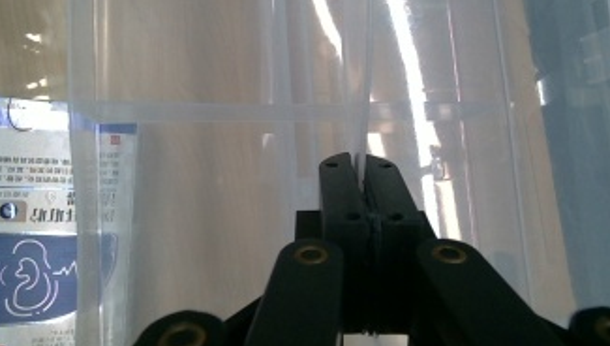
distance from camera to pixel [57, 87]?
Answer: Pixel [57, 87] sits 9.8 inches from the camera.
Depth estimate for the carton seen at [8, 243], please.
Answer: The estimated depth of the carton seen at [8, 243] from the camera is 8.0 inches.
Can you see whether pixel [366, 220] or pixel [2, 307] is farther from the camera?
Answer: Checking pixel [366, 220] against pixel [2, 307], the farther from the camera turns out to be pixel [2, 307].
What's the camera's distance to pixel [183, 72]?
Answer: In camera coordinates, pixel [183, 72] has a depth of 10.6 inches.
